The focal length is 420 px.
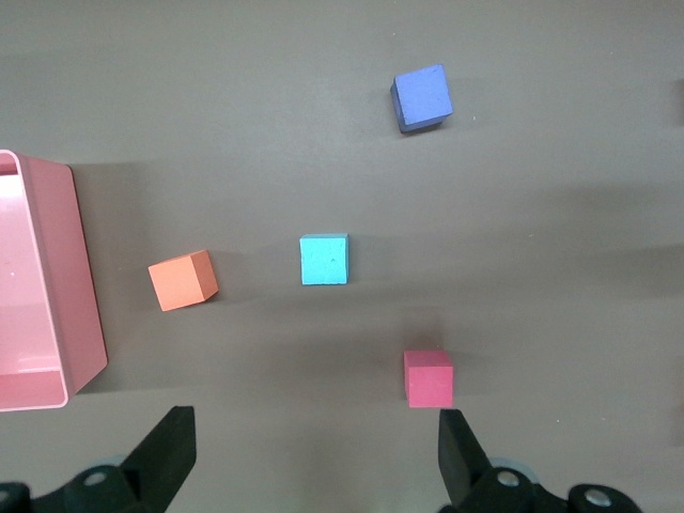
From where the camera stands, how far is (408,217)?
1.885 ft

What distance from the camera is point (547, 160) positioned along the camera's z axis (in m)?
0.557

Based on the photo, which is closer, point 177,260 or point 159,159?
point 177,260

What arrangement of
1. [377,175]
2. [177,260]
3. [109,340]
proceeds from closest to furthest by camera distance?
[177,260] → [377,175] → [109,340]

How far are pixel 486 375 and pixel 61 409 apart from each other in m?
0.651

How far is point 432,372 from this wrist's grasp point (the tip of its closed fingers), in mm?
414

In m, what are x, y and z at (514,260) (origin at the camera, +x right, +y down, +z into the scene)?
(0.238, -0.001, 0.580)

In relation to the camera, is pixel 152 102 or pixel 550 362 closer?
pixel 152 102

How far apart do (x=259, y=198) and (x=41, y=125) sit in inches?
12.45

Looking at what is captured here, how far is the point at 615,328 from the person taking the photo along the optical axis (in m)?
0.592

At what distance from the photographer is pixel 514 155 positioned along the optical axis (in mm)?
557

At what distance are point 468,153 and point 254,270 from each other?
33.8 cm

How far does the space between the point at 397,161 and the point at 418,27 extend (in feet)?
0.569

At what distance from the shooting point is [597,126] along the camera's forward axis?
54.9 cm

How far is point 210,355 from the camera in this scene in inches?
24.20

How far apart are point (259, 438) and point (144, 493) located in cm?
56.4

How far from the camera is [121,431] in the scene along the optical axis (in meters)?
0.638

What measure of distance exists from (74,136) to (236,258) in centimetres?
27.8

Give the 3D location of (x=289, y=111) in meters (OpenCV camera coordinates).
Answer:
(-0.076, -0.201, 0.556)

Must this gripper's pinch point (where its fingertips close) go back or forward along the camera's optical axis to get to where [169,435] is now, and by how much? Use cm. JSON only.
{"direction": "back", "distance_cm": 3.6}

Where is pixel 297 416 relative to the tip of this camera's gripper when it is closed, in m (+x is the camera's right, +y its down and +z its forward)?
(-0.062, 0.173, 0.462)

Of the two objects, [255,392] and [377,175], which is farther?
[255,392]

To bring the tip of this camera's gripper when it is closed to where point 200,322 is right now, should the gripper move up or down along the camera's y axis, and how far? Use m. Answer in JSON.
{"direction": "down", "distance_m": 0.027}

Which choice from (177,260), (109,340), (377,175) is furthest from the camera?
(109,340)

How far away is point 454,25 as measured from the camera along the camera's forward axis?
53.3 cm

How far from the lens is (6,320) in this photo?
1.981ft

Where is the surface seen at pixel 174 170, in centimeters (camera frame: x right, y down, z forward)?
(-23.7, -12.6, 57.2)
